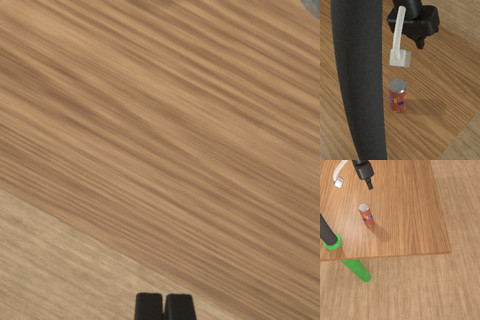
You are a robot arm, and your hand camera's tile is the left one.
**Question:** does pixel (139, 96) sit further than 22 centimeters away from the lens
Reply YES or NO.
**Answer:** YES.

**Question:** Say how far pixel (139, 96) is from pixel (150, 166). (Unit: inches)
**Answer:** 3.1 inches.

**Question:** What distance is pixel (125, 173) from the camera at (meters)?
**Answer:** 0.439 meters.

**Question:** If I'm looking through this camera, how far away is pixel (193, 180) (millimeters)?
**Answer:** 420 millimeters.

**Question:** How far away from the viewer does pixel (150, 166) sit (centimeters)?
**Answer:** 42.3 centimeters.

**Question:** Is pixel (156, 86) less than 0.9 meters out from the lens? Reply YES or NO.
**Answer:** YES.

